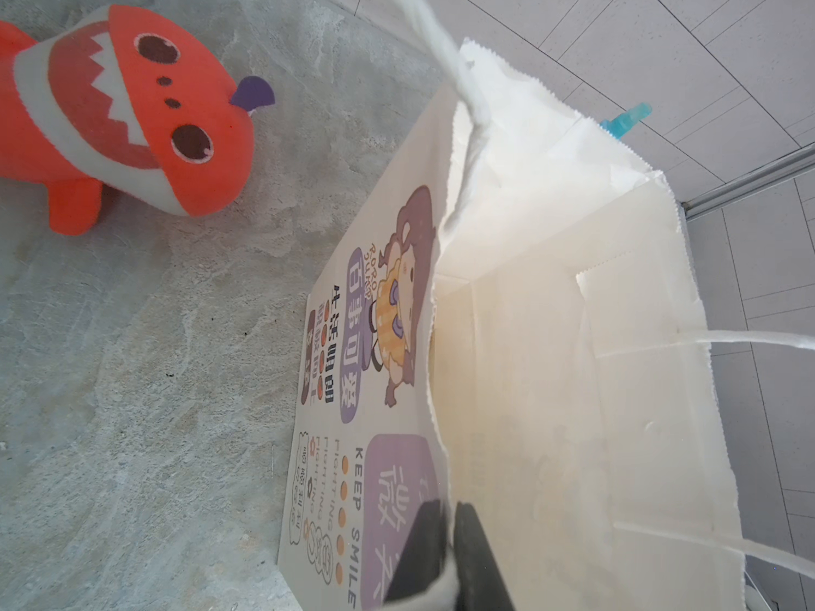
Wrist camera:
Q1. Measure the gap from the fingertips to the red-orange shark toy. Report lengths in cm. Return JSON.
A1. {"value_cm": 28.5}

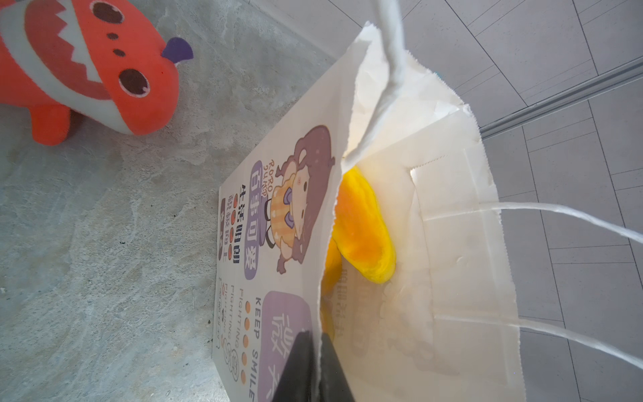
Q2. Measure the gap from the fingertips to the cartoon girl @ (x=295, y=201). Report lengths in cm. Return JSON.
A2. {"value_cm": 5.7}

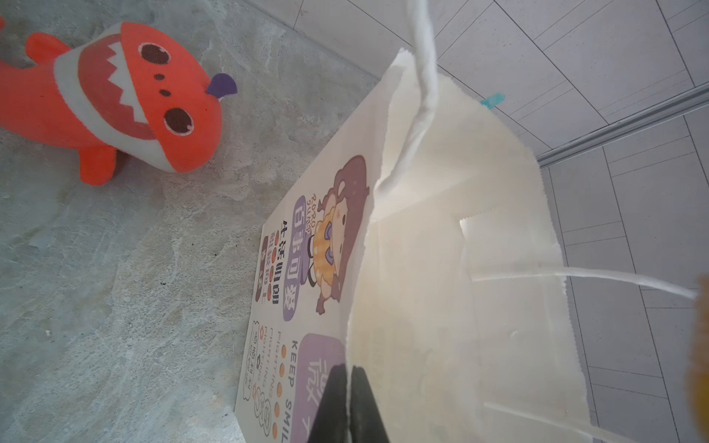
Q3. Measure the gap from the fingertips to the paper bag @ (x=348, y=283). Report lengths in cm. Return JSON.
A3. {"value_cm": 3.3}

